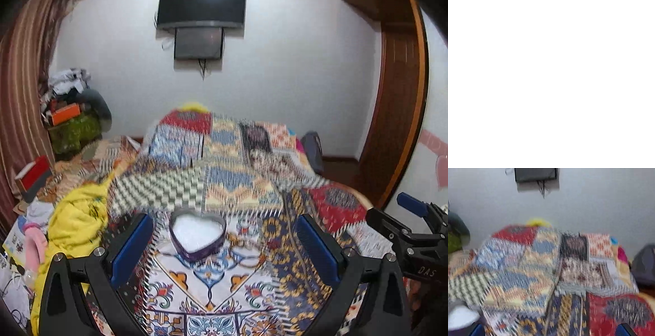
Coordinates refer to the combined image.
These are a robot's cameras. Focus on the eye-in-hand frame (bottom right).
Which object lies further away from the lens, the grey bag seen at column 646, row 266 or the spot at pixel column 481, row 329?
The more distant is the grey bag seen at column 646, row 266.
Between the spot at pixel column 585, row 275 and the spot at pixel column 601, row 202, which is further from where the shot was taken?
The spot at pixel column 601, row 202, it's more distant.
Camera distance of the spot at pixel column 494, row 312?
About 0.328 m from the camera.
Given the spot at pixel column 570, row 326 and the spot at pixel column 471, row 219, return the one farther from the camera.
The farther one is the spot at pixel column 471, row 219.
